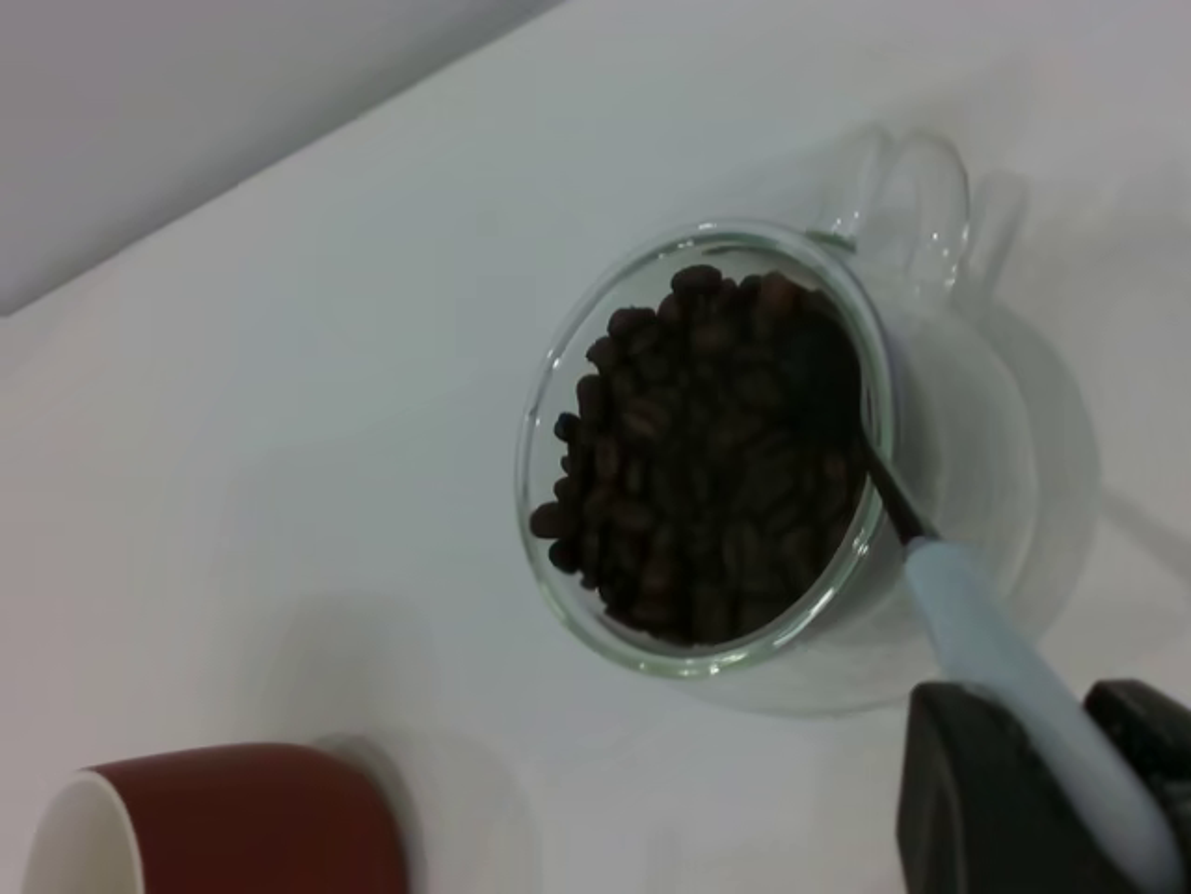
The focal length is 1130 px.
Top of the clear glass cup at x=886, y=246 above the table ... 8 cm
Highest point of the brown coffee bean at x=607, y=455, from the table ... 7 cm
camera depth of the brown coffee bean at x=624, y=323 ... 24 cm
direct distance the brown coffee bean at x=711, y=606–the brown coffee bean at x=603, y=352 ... 6 cm
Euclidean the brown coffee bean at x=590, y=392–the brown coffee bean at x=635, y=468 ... 2 cm
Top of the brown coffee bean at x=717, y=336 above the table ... 7 cm
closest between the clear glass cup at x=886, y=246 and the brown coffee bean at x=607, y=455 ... the brown coffee bean
